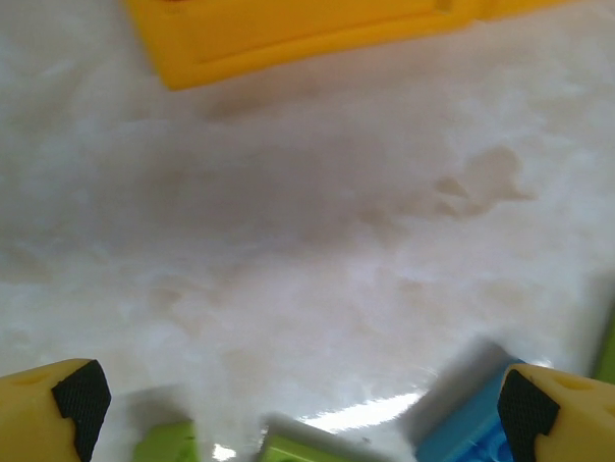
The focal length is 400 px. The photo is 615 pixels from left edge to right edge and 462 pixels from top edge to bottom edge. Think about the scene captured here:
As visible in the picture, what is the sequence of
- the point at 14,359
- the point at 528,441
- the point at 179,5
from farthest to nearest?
the point at 14,359, the point at 179,5, the point at 528,441

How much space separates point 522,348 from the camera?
7.25 inches

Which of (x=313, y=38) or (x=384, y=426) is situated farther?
(x=384, y=426)

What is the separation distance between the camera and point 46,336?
0.17 meters

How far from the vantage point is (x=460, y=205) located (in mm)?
181

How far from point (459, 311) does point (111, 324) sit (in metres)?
0.15

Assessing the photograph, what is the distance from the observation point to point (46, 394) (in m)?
0.07

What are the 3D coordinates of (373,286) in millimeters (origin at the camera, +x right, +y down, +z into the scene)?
(29, 25, 179)

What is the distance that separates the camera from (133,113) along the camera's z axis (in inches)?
6.72

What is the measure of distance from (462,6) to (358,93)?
51mm

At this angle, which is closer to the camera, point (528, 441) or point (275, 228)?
point (528, 441)

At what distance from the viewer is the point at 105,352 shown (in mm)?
173

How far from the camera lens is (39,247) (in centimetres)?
17.0

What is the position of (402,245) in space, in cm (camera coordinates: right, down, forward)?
(4.2, 0.6, 17.9)

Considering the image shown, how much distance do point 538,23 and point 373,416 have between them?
0.627 ft

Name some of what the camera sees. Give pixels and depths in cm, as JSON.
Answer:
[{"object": "orange bin", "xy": [305, 30], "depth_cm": 14.0}, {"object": "blue lego", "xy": [468, 437], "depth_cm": 16.4}, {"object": "worktop", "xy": [305, 244], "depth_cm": 17.7}]

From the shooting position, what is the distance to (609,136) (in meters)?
0.18

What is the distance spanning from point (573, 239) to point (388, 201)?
0.289 feet
